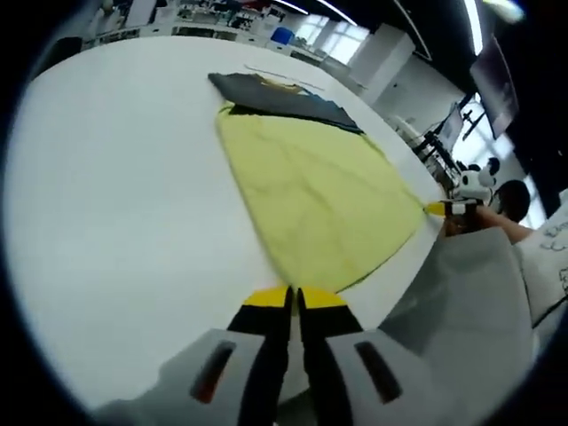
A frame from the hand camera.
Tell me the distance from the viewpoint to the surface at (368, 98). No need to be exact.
3.8 meters

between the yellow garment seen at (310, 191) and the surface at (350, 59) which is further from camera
The surface at (350, 59)

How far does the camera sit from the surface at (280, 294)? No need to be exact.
0.1 meters

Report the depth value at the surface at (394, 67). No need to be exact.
3.0 meters

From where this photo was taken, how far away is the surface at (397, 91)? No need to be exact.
3.7 meters

